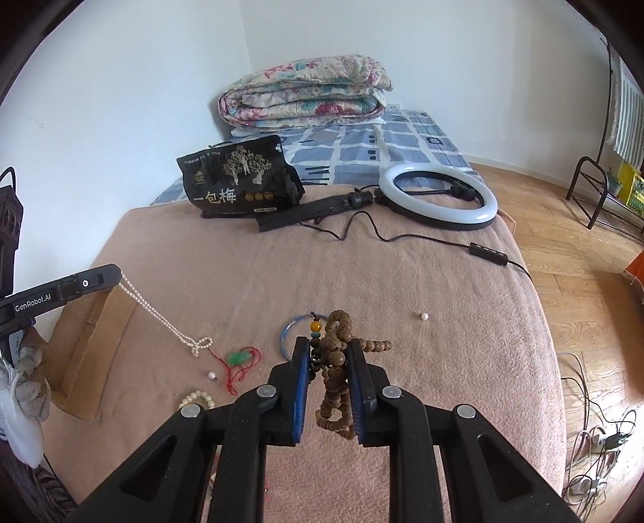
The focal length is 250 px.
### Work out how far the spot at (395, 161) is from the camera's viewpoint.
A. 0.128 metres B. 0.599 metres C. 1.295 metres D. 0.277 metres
B

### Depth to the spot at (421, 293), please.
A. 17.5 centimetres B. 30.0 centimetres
B

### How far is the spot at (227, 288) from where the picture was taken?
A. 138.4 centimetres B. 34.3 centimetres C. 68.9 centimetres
B

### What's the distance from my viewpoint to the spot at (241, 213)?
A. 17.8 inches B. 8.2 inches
A

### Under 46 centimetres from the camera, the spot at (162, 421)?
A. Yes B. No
A

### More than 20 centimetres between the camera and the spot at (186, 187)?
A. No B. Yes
B

